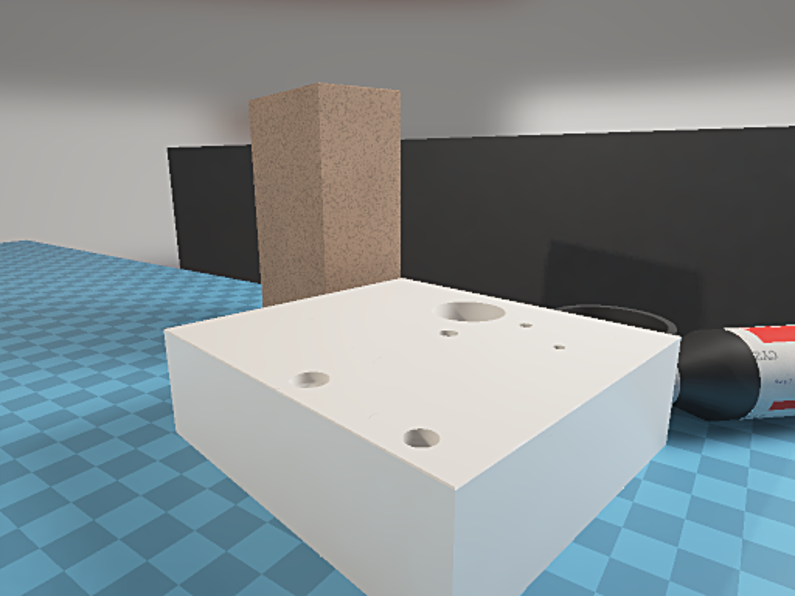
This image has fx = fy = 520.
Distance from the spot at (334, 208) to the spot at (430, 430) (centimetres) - 22cm
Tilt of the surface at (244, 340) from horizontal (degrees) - 0°
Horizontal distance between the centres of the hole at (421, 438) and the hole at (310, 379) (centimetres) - 6cm
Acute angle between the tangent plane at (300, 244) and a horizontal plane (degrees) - 90°
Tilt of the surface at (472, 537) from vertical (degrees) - 0°
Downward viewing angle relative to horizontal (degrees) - 14°
